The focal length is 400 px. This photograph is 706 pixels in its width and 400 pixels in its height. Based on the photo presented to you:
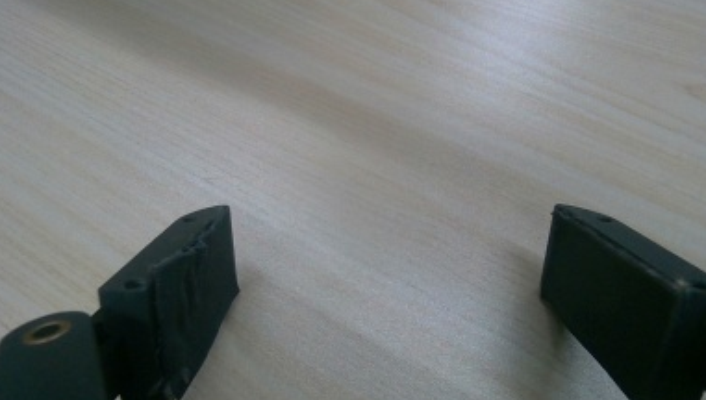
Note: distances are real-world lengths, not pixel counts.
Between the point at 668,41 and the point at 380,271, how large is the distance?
0.467 ft

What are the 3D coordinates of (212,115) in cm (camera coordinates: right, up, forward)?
(-4.7, 2.8, 13.4)

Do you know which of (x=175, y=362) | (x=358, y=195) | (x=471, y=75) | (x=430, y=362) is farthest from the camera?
(x=471, y=75)

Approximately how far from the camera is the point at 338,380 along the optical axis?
0.096 meters

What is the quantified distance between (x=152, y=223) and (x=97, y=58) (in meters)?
0.076

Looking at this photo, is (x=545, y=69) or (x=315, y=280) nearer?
(x=315, y=280)

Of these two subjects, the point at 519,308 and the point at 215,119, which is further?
the point at 215,119

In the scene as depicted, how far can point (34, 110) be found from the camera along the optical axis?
135 mm

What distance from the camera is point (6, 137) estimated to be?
130 millimetres

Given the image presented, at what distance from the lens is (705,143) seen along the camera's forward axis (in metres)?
0.128

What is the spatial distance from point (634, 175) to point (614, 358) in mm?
75

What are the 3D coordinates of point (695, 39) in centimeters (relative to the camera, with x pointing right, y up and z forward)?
(12.9, 6.0, 15.1)

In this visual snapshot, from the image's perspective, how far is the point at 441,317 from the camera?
0.338 feet

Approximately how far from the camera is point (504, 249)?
0.112 metres

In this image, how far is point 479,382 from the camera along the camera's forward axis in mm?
96

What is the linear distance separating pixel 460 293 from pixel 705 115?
107 millimetres

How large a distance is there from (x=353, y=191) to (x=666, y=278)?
0.255ft

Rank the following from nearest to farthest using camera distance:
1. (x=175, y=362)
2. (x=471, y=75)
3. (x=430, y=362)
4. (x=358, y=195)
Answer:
(x=175, y=362)
(x=430, y=362)
(x=358, y=195)
(x=471, y=75)

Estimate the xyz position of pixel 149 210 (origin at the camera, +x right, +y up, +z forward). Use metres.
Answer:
(-0.060, -0.003, 0.118)

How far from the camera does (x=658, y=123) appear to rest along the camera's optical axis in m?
0.132

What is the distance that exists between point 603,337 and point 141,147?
0.435 ft

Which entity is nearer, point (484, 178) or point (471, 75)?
point (484, 178)

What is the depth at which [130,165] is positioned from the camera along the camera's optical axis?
12.5 cm
